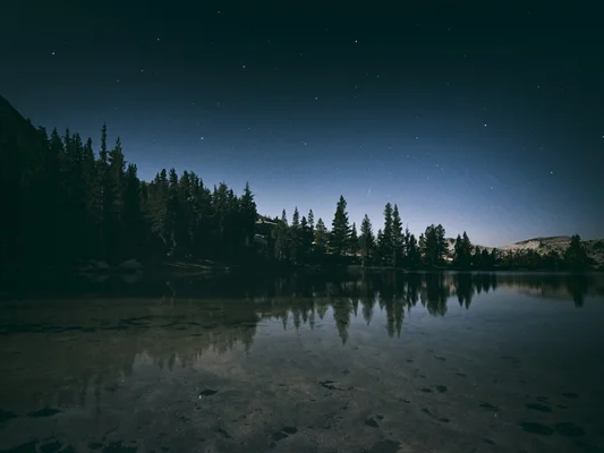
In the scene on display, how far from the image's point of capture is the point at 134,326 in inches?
629

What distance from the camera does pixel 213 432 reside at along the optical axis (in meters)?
6.31

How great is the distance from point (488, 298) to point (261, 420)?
1210 inches

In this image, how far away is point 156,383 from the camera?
28.8 feet

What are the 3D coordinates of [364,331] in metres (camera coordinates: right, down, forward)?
(2.96, 5.03, 16.09)

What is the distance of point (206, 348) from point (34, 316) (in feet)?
41.7

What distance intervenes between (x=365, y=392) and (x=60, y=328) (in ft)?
47.9

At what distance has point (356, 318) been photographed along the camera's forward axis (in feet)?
63.7

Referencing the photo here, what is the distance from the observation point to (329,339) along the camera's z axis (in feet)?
47.2

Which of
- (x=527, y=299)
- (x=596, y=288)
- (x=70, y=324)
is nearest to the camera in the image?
(x=70, y=324)

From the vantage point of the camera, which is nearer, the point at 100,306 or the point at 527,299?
the point at 100,306

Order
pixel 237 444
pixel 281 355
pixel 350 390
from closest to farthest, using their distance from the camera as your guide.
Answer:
pixel 237 444
pixel 350 390
pixel 281 355

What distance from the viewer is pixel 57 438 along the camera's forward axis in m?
5.94

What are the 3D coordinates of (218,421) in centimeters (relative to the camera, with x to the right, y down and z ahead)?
(-173, 401, 675)

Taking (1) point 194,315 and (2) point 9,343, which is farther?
(1) point 194,315

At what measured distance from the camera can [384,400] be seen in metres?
8.11

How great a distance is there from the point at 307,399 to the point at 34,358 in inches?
373

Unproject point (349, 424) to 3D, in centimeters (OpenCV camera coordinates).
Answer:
(96, 403, 682)

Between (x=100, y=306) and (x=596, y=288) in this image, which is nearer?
(x=100, y=306)

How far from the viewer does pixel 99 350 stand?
11.8 meters

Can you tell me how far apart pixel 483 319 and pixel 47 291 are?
3420cm

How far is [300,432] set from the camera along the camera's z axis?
254 inches

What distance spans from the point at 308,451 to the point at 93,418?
4613 millimetres
